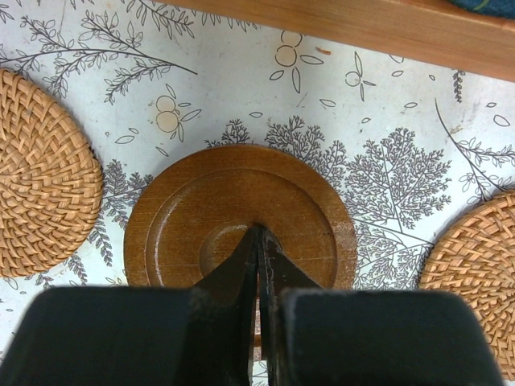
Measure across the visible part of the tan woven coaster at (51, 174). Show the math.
True size ≈ 7.9 cm
Edge pixels: (51, 98), (51, 266)
Size in pixels = 266 - 98 = 168 px
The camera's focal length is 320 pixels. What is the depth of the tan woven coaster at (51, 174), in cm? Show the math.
Distance = focal length · true size / size in pixels = 320 · 7.9 / 168 = 15.0 cm
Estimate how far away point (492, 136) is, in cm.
14.6
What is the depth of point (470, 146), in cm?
14.7
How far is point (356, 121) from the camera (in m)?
0.144
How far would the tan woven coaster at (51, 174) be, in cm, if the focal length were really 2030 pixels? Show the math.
Distance = focal length · true size / size in pixels = 2030 · 7.9 / 168 = 95.5 cm
